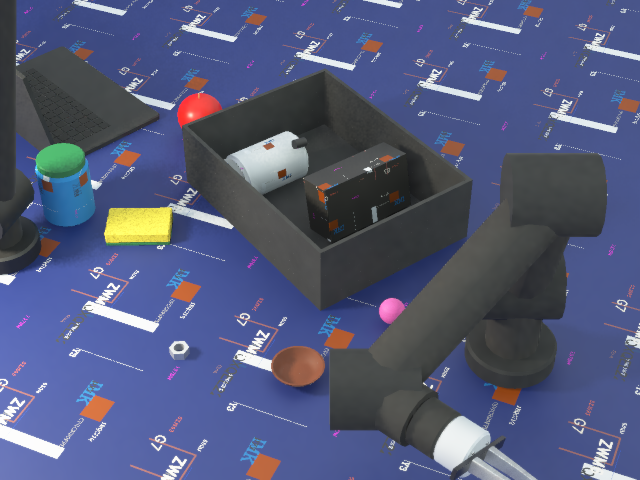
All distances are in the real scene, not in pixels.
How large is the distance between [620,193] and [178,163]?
0.779 m

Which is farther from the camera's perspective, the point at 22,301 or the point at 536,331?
the point at 22,301

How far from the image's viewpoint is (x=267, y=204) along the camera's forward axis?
1.843m

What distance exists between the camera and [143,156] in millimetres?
2135

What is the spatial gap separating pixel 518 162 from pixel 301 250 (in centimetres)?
49.3

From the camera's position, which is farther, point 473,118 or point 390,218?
point 473,118

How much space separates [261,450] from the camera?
5.351 feet

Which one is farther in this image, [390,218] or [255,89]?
[255,89]

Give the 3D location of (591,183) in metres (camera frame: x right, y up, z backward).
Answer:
(0.318, 0.066, -1.388)

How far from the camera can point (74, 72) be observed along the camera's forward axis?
2320 mm

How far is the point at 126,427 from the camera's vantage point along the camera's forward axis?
1.662m

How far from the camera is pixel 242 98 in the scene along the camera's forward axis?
2272 mm

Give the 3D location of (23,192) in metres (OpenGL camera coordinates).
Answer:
(-0.468, 0.075, -1.870)

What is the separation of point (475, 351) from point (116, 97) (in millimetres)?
920

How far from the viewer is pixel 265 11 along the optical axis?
2517mm

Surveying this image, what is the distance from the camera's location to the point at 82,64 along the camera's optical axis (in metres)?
2.341

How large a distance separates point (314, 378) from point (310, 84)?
62.8cm

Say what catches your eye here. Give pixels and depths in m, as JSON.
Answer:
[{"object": "box", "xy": [357, 191], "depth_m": 1.924}, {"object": "laptop", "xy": [74, 104], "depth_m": 2.236}]
